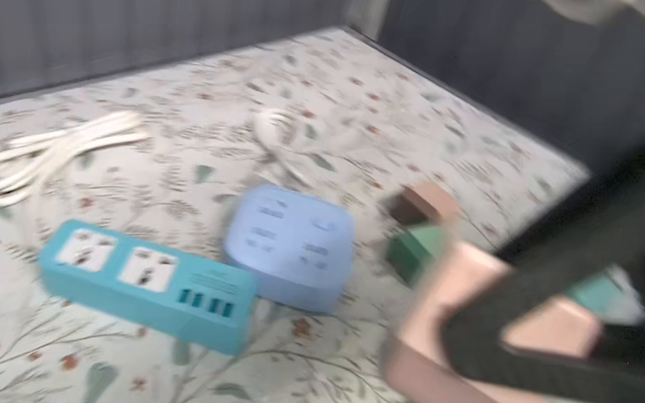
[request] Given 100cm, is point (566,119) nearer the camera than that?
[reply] yes
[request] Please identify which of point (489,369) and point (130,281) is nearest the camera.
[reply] It looks like point (489,369) is nearer.
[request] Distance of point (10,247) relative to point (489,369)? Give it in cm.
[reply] 35.8cm
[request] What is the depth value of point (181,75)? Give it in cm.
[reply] Close to 60.0cm.
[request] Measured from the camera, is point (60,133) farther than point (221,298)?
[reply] yes
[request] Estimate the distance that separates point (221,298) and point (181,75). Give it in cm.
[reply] Roughly 36.9cm in a straight line.
